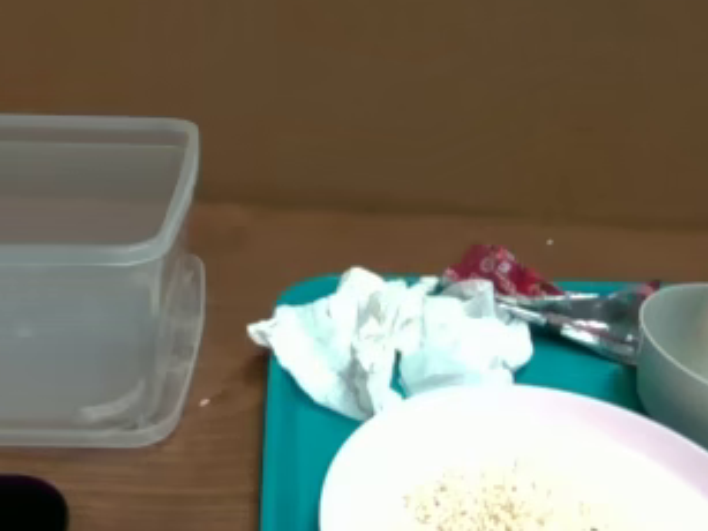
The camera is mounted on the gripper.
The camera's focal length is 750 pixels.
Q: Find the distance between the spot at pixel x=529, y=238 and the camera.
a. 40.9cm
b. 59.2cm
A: b. 59.2cm
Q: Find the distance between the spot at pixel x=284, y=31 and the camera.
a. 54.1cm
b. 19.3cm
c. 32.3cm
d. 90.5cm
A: a. 54.1cm
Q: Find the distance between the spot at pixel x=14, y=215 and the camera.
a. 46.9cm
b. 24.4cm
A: a. 46.9cm
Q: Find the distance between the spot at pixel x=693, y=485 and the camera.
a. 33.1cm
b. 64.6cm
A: a. 33.1cm
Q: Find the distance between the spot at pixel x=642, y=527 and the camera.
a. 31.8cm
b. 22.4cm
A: a. 31.8cm
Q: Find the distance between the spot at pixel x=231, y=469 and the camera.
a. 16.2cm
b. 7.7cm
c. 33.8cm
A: c. 33.8cm
